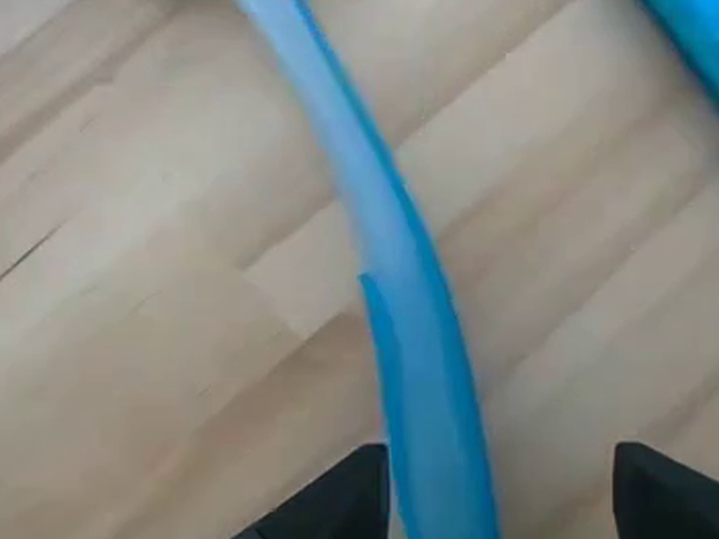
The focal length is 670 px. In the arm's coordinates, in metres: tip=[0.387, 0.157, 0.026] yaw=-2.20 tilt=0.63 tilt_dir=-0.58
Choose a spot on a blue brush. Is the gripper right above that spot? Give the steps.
Blue brush: pixel (429, 396)
Spot straight below the gripper: (502, 487)
Offset right in the picture ≈ -0.013 m
Offset up in the picture ≈ 0.016 m
Picture right, in the arm's axes = (cos(yaw), sin(yaw)) = (cos(-2.20), sin(-2.20)) = (-0.589, -0.808)
Picture up, in the arm's axes = (-sin(yaw), cos(yaw)) = (0.808, -0.589)
Move = offset right × picture right + offset up × picture up = -0.013 × (-0.589, -0.808) + 0.016 × (0.808, -0.589) = (0.021, 0.001) m
Goal = tip + move = (0.387, 0.157) + (0.021, 0.001) = (0.408, 0.158) m
Distance to move = √(0.021² + 0.001²) = 0.021 m
Lined up (within 0.02 m)? 0.021 ≥ 0.02, so no
